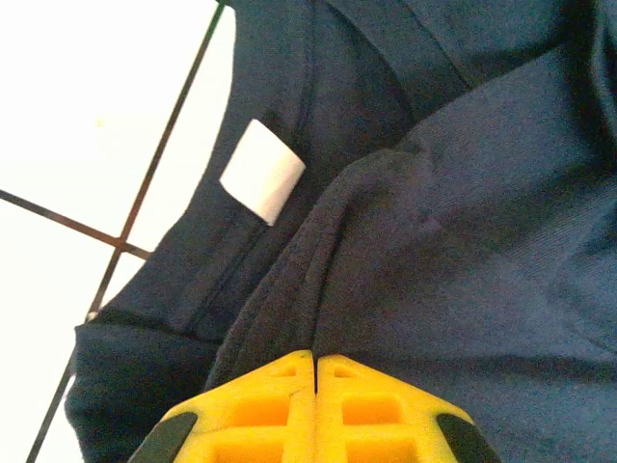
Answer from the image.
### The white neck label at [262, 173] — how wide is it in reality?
~2.3cm

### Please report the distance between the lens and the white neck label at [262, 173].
~12.9cm

